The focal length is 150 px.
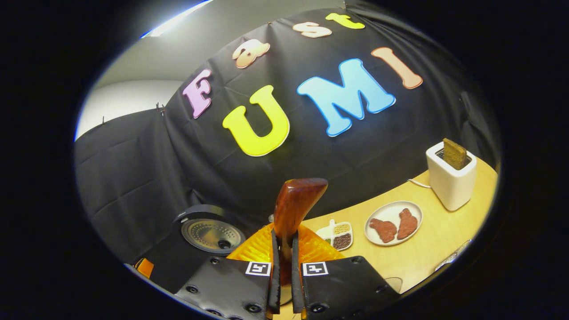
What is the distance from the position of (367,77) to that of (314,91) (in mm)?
265

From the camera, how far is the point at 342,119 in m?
0.533

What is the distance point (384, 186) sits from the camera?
0.551 meters

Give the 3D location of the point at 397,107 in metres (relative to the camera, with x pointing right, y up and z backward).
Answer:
(0.493, 0.277, -0.429)

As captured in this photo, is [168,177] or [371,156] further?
[168,177]

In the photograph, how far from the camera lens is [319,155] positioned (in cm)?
60.9

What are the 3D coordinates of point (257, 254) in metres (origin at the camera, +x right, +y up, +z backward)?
(-0.019, -0.071, -0.078)

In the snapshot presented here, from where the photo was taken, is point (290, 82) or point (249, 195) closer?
point (290, 82)

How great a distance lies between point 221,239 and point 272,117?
24.79 inches

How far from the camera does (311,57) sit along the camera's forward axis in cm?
47.9

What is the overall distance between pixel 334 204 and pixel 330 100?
21.71 inches

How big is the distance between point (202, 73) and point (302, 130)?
0.769 meters

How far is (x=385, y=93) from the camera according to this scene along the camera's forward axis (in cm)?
42.8

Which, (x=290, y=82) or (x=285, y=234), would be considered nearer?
(x=285, y=234)

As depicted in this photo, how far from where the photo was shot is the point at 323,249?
0.275ft

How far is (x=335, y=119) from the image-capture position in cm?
54.3

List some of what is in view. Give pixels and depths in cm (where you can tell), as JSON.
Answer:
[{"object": "spoon", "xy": [294, 209], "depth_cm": 9.0}, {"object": "white toaster", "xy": [451, 179]}, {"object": "plate", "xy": [393, 225], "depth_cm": 31.9}, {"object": "sectioned dish", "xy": [338, 234], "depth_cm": 46.1}]

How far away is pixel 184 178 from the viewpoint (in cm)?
98.9
